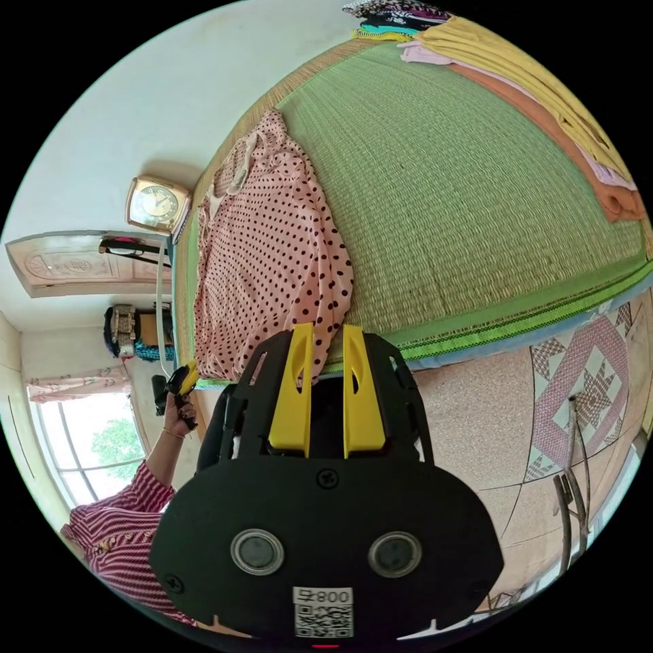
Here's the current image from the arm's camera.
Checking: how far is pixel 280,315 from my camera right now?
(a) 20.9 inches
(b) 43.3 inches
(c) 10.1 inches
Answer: (c) 10.1 inches
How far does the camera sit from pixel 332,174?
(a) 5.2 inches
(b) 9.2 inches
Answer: (b) 9.2 inches
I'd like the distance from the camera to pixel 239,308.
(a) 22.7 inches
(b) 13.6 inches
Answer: (b) 13.6 inches
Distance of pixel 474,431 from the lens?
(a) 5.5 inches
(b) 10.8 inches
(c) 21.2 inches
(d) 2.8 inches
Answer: (c) 21.2 inches
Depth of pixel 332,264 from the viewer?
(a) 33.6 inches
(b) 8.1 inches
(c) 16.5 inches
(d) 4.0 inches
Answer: (b) 8.1 inches
